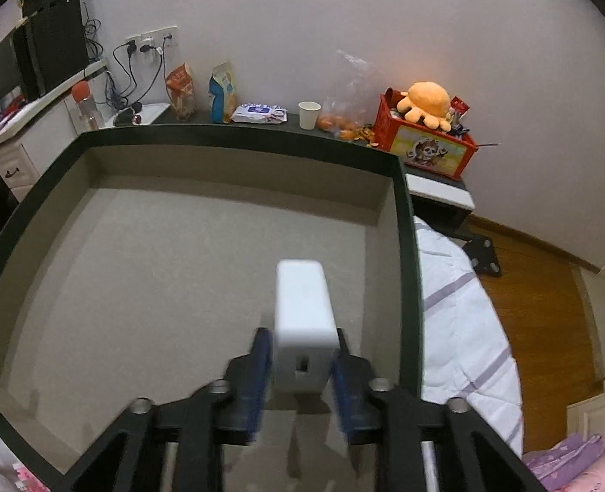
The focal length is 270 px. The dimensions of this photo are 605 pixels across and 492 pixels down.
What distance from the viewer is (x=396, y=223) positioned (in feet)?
0.50

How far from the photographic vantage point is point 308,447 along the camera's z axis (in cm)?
10.7

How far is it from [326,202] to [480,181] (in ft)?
4.02

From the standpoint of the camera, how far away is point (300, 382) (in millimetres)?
98

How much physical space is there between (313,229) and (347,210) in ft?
0.10

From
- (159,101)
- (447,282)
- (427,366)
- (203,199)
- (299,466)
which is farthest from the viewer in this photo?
(159,101)

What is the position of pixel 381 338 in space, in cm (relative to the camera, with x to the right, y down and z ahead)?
(4.2, 4.8, 13.0)

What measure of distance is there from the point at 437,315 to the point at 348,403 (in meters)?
0.12

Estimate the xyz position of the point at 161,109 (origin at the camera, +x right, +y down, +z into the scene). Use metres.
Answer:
(-0.559, -0.566, 0.861)

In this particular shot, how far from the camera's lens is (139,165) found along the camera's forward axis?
19.4 cm

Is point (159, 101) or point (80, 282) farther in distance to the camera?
point (159, 101)

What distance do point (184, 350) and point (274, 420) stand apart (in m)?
0.06

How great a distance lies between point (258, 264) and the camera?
169 millimetres

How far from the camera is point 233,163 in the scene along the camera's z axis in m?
0.19

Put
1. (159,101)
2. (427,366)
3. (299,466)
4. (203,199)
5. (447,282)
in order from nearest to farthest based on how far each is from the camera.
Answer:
(299,466)
(427,366)
(447,282)
(203,199)
(159,101)

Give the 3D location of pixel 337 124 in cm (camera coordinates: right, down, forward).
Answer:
(12.2, -42.6, 85.2)

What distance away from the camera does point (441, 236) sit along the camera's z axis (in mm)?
217

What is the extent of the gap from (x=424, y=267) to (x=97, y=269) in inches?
9.53

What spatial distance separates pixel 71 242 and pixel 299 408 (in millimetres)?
221

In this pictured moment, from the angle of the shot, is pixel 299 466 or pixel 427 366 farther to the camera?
pixel 427 366

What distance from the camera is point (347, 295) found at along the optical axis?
0.16 m

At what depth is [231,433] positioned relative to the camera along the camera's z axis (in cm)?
5.6
